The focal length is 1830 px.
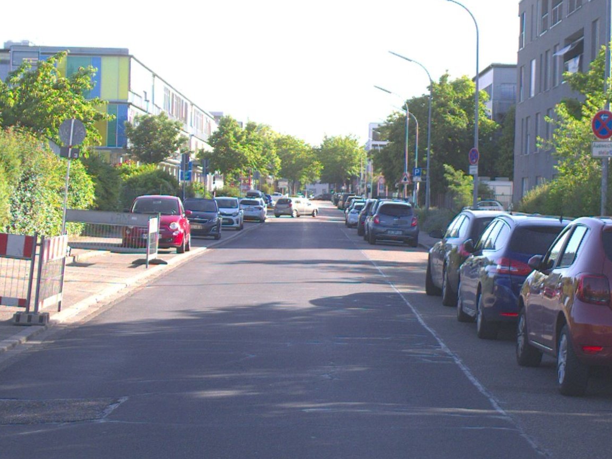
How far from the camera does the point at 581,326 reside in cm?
1559

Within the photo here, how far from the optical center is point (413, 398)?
1457 centimetres

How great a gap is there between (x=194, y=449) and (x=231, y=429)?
3.06 feet

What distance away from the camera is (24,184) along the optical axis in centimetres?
4038

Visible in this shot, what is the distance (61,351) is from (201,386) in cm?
397

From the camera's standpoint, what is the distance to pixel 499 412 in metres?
14.0

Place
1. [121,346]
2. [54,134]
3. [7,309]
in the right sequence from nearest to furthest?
[121,346] → [7,309] → [54,134]

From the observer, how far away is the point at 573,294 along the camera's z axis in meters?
15.7

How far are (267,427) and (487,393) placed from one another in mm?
3229

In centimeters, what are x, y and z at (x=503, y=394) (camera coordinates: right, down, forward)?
(166, 137, 1537)

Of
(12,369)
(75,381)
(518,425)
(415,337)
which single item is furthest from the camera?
(415,337)

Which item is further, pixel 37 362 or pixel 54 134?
pixel 54 134

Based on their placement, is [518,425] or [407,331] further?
[407,331]

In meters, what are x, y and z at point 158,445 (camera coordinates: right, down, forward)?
(-0.94, 1.36, 11.55)

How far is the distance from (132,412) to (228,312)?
11.2 metres

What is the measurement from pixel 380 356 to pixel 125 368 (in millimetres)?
2795

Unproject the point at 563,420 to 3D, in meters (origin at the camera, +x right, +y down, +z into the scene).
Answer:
(1.91, 1.41, 13.62)

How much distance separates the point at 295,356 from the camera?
18.1 m

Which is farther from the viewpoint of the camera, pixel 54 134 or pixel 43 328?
pixel 54 134

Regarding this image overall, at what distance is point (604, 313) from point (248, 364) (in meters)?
3.77

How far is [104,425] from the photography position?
12.7 metres

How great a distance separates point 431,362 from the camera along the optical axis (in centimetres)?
1789

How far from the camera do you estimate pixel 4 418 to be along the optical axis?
13.2m
